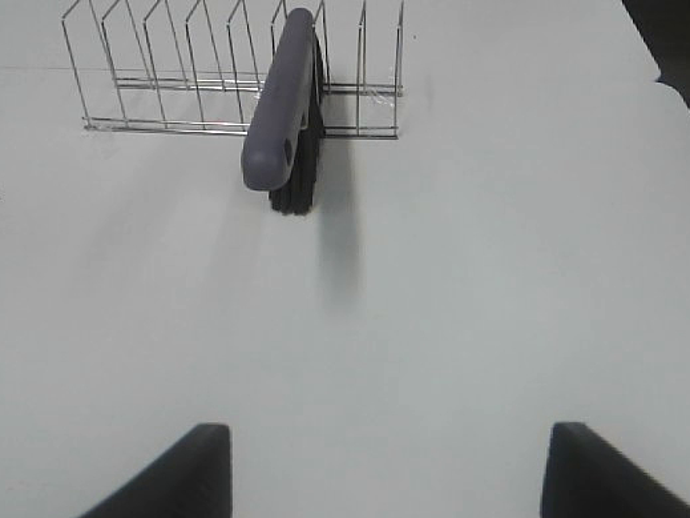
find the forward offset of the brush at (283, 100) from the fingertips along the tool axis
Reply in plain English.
Roughly 359 mm.
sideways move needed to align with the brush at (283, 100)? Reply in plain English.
Looks like 62 mm left.
